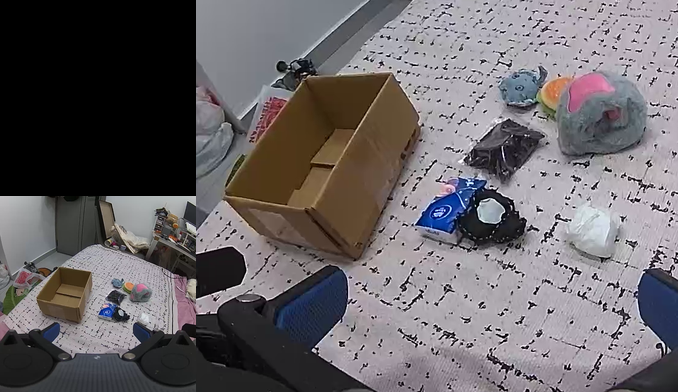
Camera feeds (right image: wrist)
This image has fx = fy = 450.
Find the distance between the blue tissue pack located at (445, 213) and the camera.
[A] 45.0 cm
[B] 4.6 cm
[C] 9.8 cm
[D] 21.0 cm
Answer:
A
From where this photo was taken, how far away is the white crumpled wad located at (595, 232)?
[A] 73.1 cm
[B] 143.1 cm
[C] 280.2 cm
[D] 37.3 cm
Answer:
D
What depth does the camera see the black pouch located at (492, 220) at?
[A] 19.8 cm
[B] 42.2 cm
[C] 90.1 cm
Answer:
B
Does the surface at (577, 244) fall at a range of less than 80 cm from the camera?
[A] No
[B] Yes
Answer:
B
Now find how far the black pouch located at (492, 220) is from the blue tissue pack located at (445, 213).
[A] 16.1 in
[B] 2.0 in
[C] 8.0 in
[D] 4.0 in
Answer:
B
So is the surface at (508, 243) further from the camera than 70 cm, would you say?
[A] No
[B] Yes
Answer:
A
